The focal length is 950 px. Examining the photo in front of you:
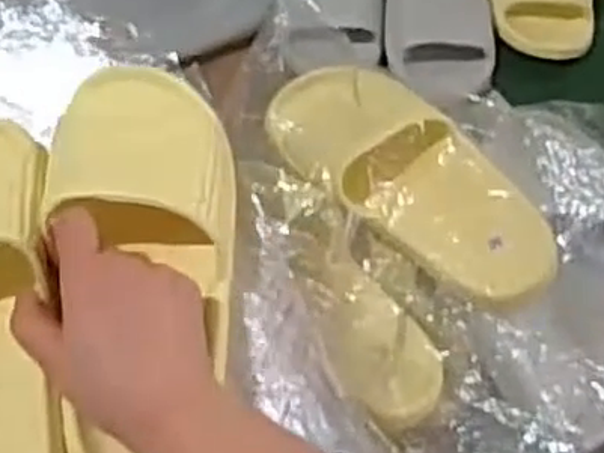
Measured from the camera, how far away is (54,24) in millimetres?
654

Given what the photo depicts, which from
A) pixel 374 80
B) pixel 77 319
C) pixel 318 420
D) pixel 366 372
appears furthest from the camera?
pixel 374 80

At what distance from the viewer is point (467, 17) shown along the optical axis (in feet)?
3.192

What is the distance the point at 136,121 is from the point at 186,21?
0.465 meters

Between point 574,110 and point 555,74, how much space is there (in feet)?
0.340

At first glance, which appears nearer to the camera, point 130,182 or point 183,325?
point 183,325

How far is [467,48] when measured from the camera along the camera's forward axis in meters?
0.962

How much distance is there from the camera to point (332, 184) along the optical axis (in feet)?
2.207

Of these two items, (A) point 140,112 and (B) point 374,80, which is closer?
(A) point 140,112

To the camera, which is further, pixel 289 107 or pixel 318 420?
pixel 289 107

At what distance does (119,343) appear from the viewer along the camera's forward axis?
1.607 ft

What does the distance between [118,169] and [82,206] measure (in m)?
0.042

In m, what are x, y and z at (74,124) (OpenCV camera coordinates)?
(-0.138, -0.062, 0.575)

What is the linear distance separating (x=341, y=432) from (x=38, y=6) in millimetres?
358

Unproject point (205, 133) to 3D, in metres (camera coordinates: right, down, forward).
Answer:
(-0.059, -0.057, 0.582)

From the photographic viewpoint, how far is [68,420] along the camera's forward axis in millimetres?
519

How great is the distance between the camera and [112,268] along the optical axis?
503mm

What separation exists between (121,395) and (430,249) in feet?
0.879

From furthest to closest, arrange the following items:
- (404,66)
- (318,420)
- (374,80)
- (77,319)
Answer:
(404,66) → (374,80) → (318,420) → (77,319)

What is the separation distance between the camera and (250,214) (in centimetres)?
60.5

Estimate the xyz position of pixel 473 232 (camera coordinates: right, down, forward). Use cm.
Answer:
(12.1, 0.4, 67.2)

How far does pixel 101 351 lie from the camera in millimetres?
492

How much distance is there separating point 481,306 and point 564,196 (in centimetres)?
11.1
